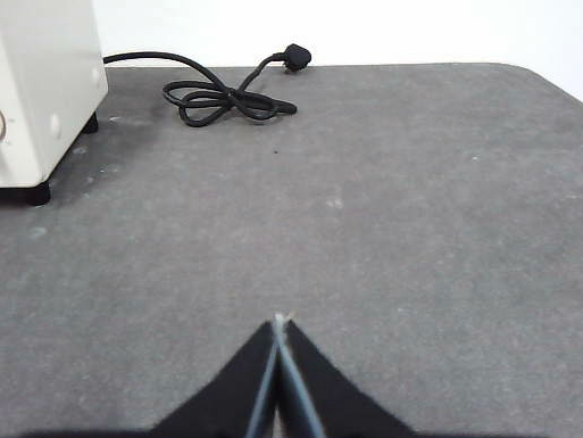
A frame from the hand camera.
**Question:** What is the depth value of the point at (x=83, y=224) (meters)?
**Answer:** About 0.381 m from the camera.

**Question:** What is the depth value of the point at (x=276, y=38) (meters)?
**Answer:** Depth: 0.730 m.

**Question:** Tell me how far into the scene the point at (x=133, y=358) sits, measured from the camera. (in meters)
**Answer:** I'd say 0.272 m.

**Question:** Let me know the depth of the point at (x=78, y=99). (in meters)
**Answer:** Depth: 0.453 m.

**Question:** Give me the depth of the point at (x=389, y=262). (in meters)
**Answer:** Maybe 0.353 m.

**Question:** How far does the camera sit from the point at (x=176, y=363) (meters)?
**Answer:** The point at (x=176, y=363) sits about 0.271 m away.

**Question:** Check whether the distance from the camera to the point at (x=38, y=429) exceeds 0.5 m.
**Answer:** No

